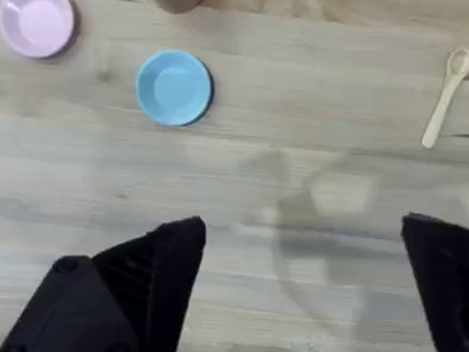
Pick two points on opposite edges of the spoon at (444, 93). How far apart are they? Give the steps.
Actual span ~ 11.1 cm
Edges: (421, 142), (467, 47)
Span in the image = sqrt((467 - 421)**2 + (142 - 47)**2) = 106 px
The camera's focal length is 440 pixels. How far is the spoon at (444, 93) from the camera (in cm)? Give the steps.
Distance = focal length * actual span / span in the image = 440 * 11.1 / 106 = 46.1 cm
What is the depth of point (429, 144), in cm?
46.2
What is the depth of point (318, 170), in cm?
46.9
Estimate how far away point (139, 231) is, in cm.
47.6
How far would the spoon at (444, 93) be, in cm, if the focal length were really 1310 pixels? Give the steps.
Distance = focal length * actual span / span in the image = 1310 * 11.1 / 106 = 137.2 cm
